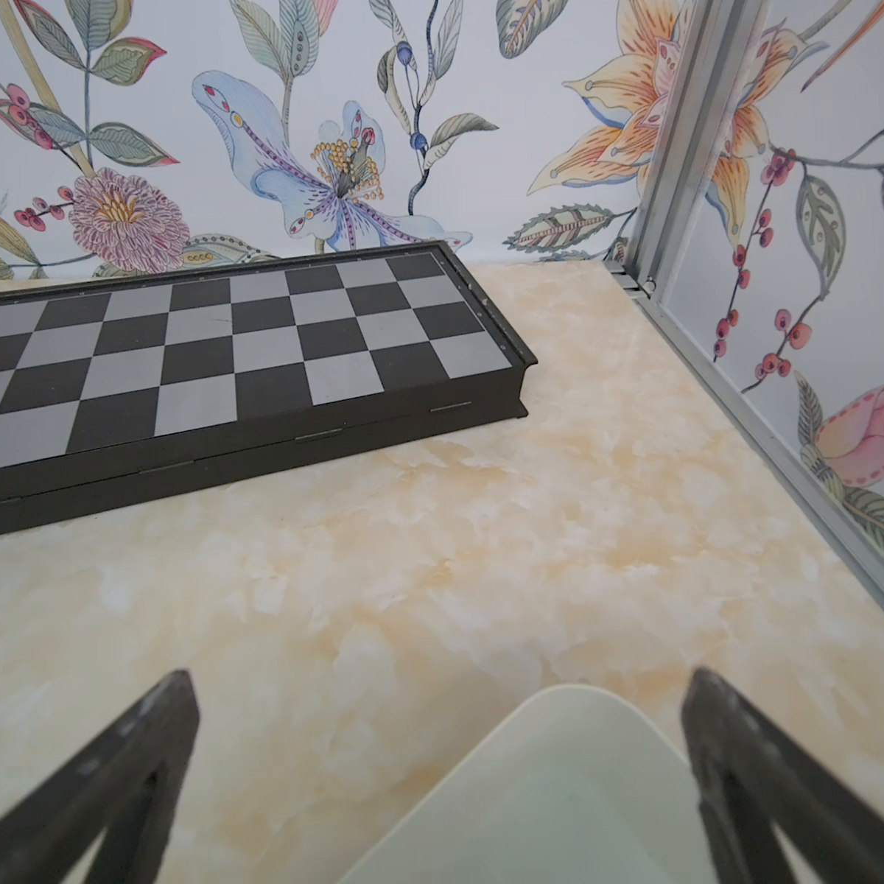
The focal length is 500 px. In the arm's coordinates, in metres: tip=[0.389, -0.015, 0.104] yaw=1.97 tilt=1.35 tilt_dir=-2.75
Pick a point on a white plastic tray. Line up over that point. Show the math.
White plastic tray: at (570, 799)
Where the gripper would land: (434, 846)
Offset right in the picture ≈ 0.044 m
Offset up in the picture ≈ 0.013 m
Picture right, in the arm's axes = (cos(yaw), sin(yaw)) = (cos(1.97), sin(1.97)) = (-0.389, 0.921)
Picture up, in the arm's axes = (-sin(yaw), cos(yaw)) = (-0.921, -0.389)
Move = offset right · picture right + offset up · picture up = 0.044 · (-0.389, 0.921) + 0.013 · (-0.921, -0.389) = (-0.029, 0.035) m
Goal = tip + move = (0.389, -0.015) + (-0.029, 0.035) = (0.360, 0.020) m
Distance to move = √((-0.029)² + 0.035²) = 0.045 m
Lined up already (within 0.02 m)? 0.045 ≥ 0.02, so no
